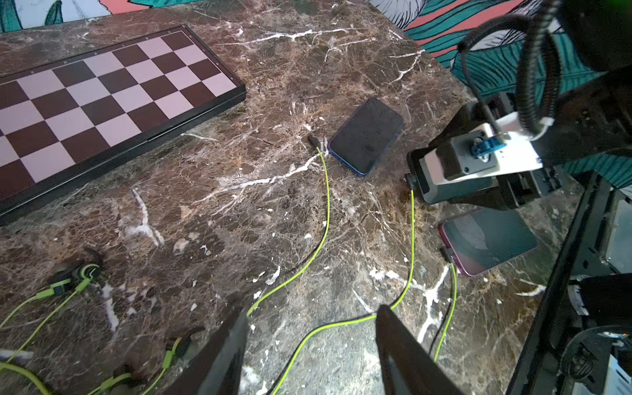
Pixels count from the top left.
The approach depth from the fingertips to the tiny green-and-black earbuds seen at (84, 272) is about 8.1 centimeters.
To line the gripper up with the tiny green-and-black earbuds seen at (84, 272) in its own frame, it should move 19.9 centimeters to the left and 5.9 centimeters down.
